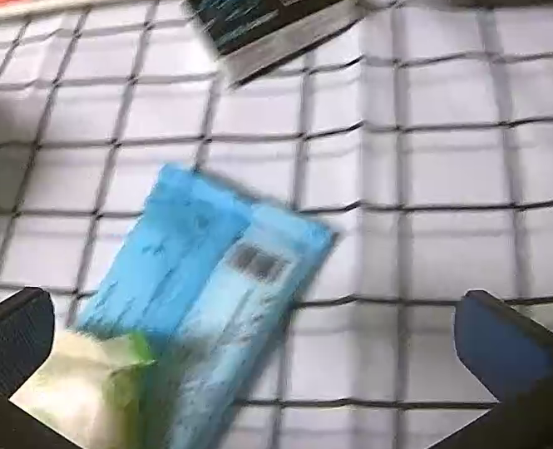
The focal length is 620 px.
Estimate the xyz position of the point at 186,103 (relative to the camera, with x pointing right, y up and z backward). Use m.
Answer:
(-0.044, 0.059, -0.301)

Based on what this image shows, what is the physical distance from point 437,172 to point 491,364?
15.1 cm

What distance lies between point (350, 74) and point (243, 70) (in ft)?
0.169

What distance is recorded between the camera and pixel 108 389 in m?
0.200

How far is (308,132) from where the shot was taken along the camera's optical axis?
27.8cm

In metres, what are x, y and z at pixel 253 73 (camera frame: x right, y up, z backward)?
(-0.011, 0.074, -0.301)

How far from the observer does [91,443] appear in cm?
19.4

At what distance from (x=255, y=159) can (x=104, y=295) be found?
0.294ft

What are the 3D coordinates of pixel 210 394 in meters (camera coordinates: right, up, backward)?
(-0.023, -0.062, -0.222)

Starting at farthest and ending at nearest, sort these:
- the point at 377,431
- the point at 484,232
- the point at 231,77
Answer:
the point at 231,77 > the point at 484,232 > the point at 377,431

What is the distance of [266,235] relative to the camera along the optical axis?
0.813ft

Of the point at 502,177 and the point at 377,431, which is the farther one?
the point at 502,177

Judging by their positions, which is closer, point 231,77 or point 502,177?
point 502,177

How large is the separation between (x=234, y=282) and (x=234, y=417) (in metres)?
0.052

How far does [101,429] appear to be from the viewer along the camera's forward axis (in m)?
0.195

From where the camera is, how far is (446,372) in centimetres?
21.6

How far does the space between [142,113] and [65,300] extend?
4.00 inches

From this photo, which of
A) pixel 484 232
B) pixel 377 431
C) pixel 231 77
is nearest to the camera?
pixel 377 431

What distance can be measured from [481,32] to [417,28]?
32 mm

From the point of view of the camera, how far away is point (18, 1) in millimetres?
359

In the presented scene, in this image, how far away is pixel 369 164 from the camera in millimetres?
263

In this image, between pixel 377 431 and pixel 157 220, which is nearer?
pixel 377 431

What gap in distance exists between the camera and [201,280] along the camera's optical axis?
241mm
